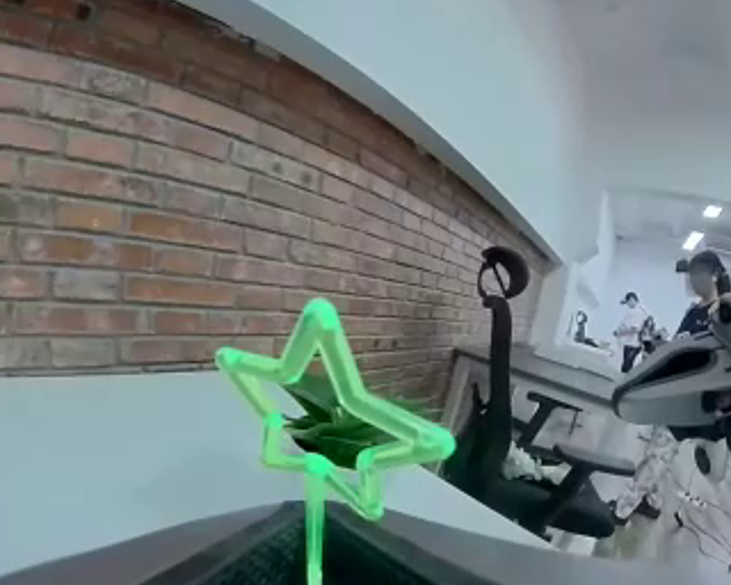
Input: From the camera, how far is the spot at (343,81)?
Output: 74.1 centimeters
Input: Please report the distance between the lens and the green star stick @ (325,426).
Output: 26.6 centimeters
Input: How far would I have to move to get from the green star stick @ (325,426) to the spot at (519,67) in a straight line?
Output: 172.1 centimeters
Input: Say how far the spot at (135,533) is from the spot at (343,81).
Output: 88.7 centimeters
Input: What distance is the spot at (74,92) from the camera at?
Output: 41.1 centimeters
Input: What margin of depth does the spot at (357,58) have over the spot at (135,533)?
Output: 46.9 centimeters
